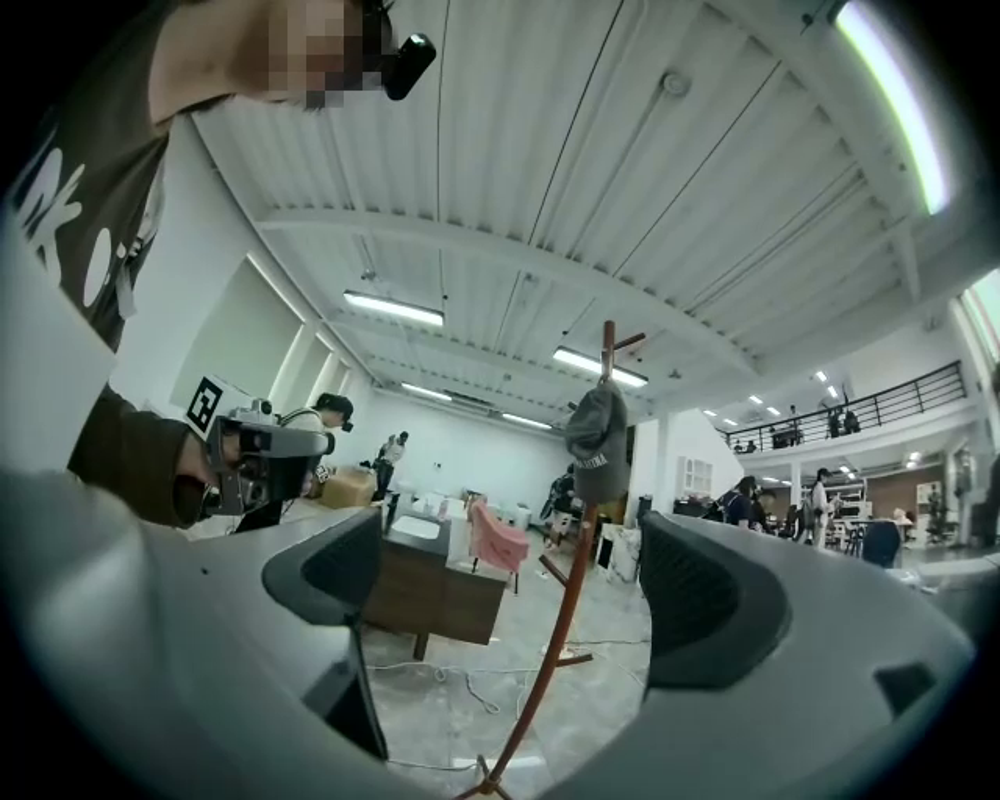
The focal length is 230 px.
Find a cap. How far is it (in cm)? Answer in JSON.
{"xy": [596, 428], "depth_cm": 46.8}
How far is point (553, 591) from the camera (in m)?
2.296
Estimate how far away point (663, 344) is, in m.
2.293
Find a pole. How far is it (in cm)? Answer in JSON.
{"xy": [578, 563], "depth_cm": 45.5}
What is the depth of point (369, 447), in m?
4.720
